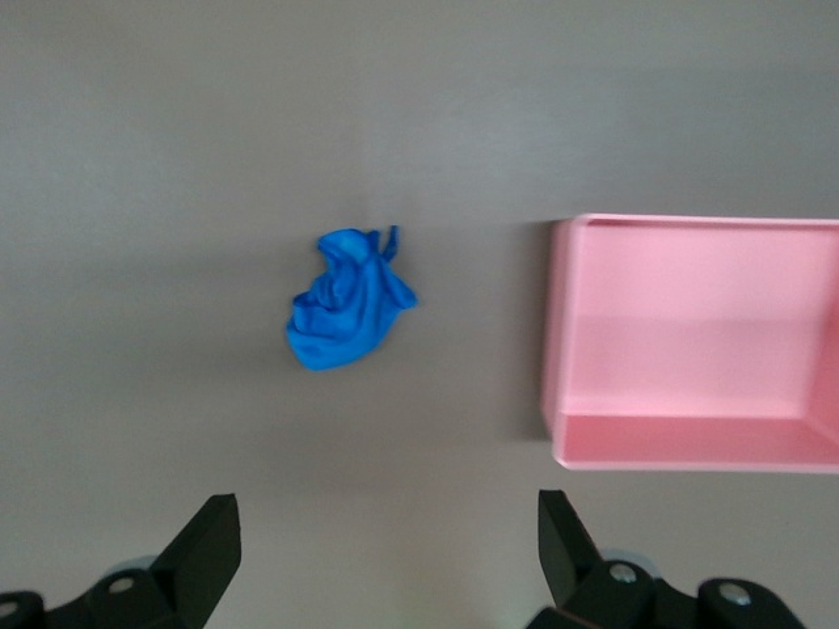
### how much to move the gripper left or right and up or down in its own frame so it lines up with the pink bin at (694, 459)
right: 28.0 centimetres, down: 11.8 centimetres

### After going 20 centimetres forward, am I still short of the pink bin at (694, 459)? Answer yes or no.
yes

